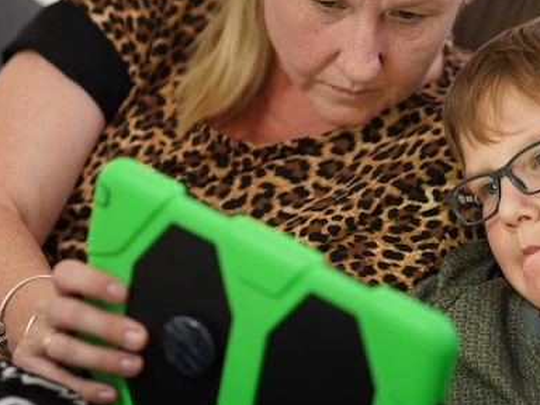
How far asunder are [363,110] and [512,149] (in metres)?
0.30

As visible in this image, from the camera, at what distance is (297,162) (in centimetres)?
156

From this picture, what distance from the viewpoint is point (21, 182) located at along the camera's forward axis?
1608 millimetres

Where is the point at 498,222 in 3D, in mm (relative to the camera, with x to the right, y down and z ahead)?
(220, 20, 1290)

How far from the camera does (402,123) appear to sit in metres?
1.54

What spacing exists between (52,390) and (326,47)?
1.86 ft

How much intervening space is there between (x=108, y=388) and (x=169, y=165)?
1.89 feet

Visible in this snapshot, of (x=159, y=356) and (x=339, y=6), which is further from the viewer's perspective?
(x=339, y=6)

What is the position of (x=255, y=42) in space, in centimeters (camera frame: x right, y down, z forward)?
(-2, -19, 162)

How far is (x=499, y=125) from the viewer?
1.29 meters

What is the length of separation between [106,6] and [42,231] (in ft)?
0.95

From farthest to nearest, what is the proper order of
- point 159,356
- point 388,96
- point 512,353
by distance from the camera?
point 388,96 > point 512,353 > point 159,356

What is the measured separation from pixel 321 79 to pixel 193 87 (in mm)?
198

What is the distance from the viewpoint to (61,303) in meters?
1.07

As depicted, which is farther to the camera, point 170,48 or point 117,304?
point 170,48

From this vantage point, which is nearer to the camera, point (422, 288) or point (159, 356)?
point (159, 356)

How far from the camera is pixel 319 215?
148cm

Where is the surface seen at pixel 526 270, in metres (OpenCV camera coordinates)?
(0.24, 0.06, 1.27)

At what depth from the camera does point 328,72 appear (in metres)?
1.49

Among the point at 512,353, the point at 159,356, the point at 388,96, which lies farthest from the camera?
the point at 388,96

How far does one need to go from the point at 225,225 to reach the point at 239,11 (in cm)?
72

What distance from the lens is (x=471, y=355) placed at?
1274 millimetres

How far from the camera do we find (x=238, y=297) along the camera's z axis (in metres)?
0.96
